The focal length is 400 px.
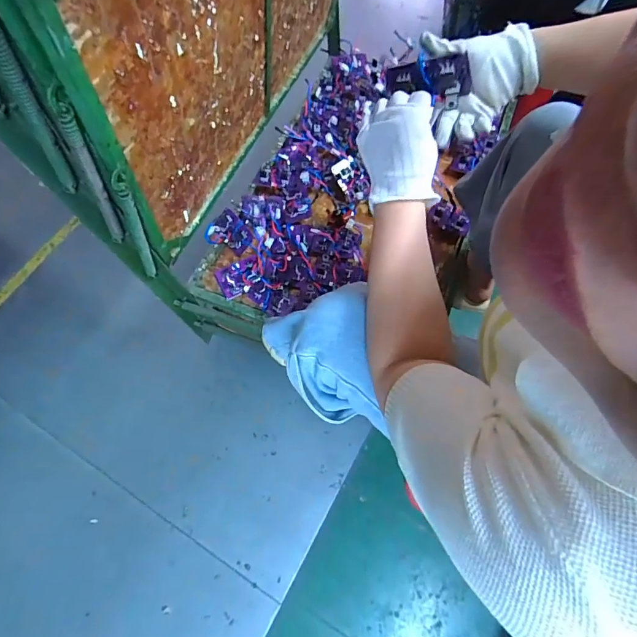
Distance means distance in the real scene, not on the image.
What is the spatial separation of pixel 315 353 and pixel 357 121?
2.373ft

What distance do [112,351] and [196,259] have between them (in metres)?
0.380

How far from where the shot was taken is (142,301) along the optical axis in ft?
4.105

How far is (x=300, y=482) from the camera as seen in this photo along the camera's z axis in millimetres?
1016

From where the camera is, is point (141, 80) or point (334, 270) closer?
point (141, 80)

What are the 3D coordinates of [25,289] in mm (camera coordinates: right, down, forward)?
(-924, -94, 1284)

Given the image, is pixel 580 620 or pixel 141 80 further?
pixel 141 80

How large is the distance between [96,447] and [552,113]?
1.198m

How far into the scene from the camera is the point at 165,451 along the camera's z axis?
3.420 feet

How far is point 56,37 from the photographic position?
35.7 cm

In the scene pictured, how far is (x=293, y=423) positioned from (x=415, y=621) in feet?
1.667

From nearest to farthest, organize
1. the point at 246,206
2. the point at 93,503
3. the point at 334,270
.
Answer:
the point at 334,270
the point at 246,206
the point at 93,503

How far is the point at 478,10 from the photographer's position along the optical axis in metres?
1.219

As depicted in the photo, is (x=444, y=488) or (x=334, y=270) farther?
(x=334, y=270)

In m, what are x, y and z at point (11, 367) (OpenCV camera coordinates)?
(-0.879, 0.138, 1.172)

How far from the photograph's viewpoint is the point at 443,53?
1.532 ft

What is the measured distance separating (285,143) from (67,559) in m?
1.143

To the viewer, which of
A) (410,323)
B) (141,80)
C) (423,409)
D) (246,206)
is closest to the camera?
(423,409)

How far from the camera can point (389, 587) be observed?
909 mm

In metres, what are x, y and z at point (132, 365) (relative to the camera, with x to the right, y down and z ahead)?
(-0.533, 0.134, 1.169)

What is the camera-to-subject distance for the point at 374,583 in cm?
91.3

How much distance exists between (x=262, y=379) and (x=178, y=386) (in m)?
0.235

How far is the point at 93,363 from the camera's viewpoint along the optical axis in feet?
3.874
